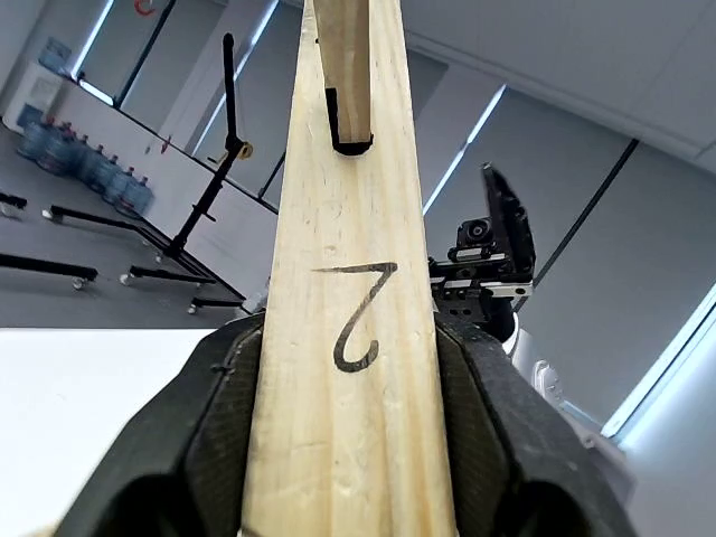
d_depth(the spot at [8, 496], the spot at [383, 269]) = 17.8 cm
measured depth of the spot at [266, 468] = 6.7 cm
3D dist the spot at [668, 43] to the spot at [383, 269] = 228.1 cm
